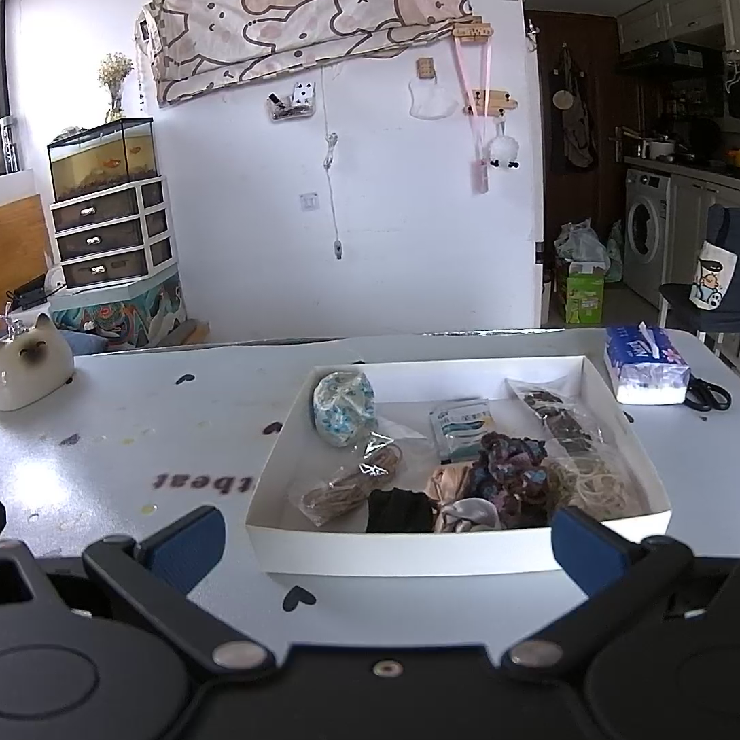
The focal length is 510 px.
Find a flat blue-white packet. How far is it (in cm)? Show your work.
Pixel: (460, 430)
Edges: (432, 434), (494, 425)
Size in pixels = sqrt((494 - 432)**2 + (434 - 425)**2) = 63 px
Real size ~ 6.5 cm
Depth = focal length * real size / size in pixels = 510 * 6.5 / 63 = 52.6 cm
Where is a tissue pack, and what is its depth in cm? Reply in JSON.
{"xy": [647, 365], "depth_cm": 52.4}
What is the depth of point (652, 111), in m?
2.88
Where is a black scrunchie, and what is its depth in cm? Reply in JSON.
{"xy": [400, 512], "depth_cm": 39.7}
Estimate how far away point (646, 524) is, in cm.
32.5
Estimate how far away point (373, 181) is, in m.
1.40
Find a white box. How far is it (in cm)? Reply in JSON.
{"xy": [450, 552], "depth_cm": 34.1}
